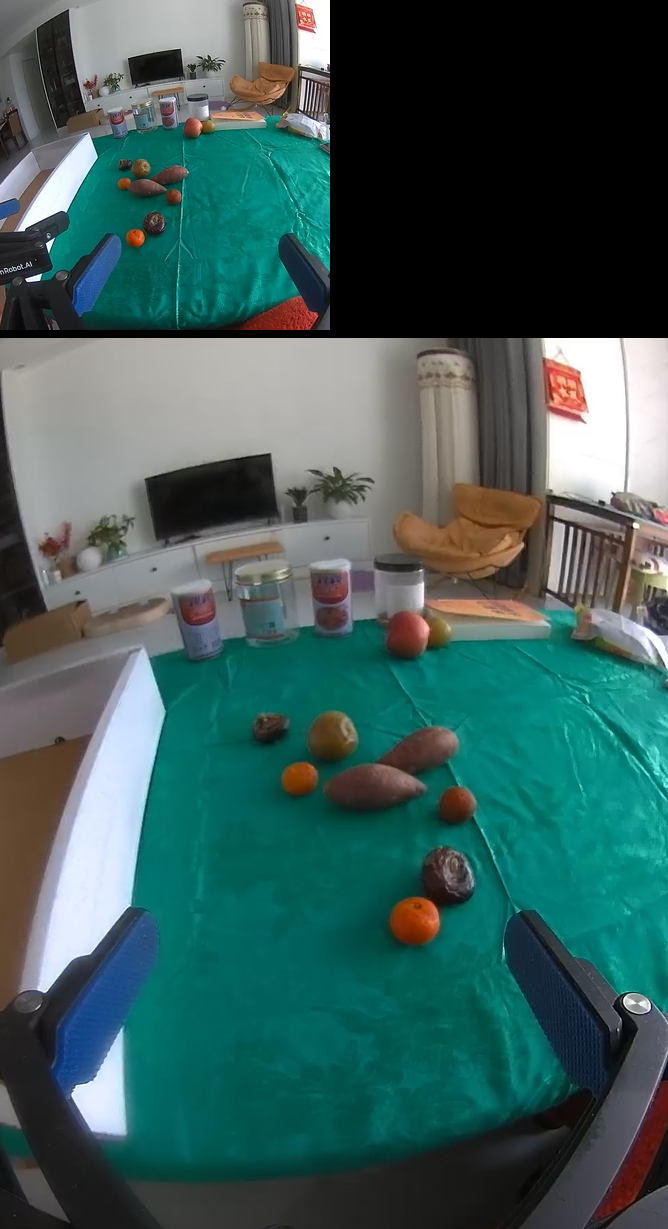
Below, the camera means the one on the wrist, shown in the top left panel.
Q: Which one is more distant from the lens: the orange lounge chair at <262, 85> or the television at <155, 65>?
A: the television
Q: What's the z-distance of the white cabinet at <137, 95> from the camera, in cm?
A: 286.2 cm
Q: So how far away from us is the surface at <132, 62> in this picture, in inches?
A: 106.8 in
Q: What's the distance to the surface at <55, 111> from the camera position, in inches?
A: 120.8 in
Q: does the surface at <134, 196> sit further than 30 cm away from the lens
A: yes
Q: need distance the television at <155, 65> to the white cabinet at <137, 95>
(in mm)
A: 561 mm
